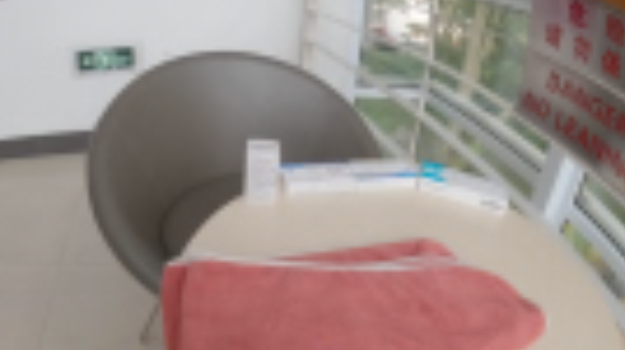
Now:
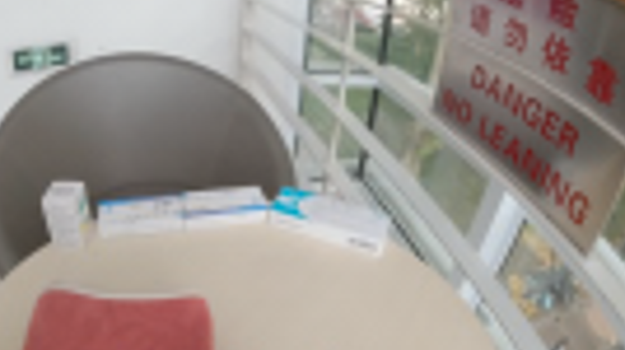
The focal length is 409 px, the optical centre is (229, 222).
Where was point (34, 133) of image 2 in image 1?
[144, 118]
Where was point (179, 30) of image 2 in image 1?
[243, 39]
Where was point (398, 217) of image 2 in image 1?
hidden
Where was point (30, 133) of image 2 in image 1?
[139, 118]
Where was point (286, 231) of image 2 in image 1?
[432, 194]
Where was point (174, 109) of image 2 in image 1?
[274, 105]
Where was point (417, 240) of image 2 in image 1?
hidden
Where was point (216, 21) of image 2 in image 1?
[279, 31]
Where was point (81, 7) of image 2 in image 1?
[148, 11]
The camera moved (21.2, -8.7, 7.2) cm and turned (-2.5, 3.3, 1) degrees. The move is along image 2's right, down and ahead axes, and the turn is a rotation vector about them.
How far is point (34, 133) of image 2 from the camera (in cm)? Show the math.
Match in image 1: (144, 118)
Lens distortion: too large to triangulate
Depth ~ 96.3 cm
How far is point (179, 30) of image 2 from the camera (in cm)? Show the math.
Match in image 1: (243, 39)
Lens distortion: too large to triangulate
Depth ~ 205.2 cm
